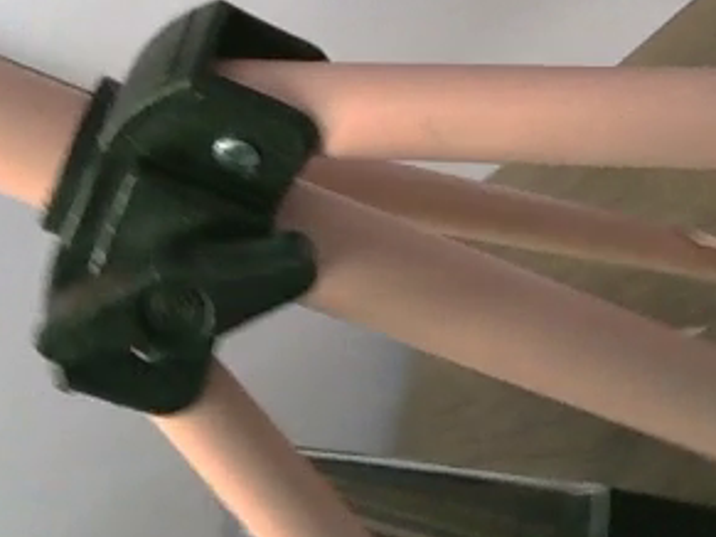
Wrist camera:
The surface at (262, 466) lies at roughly 14.4 cm from the camera.
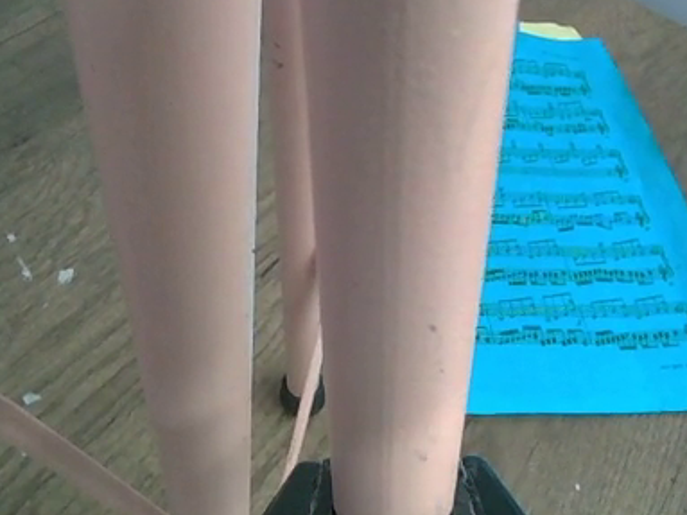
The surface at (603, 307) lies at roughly 36.8 cm from the camera.
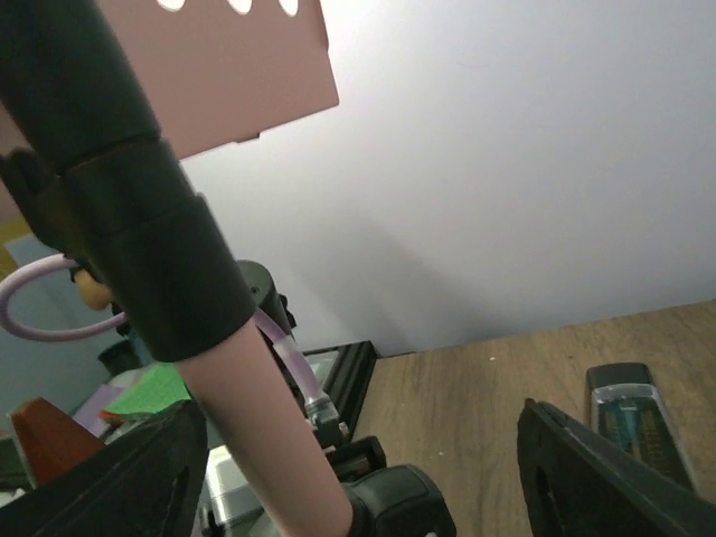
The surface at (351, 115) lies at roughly 68.9 cm from the camera.
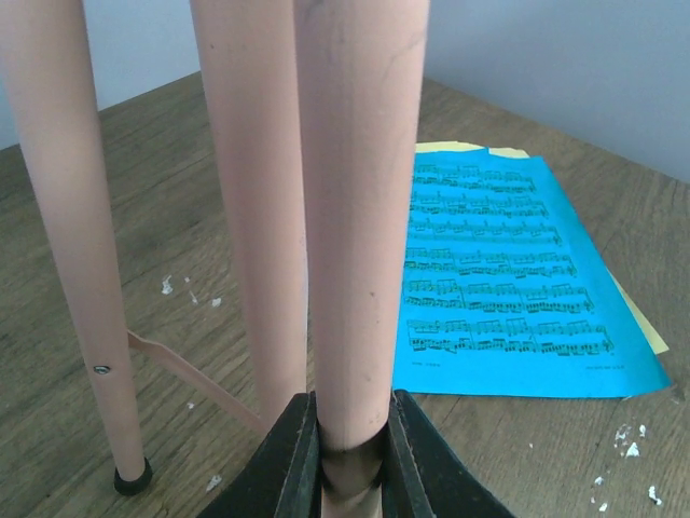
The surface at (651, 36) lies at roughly 48.7 cm from the camera.
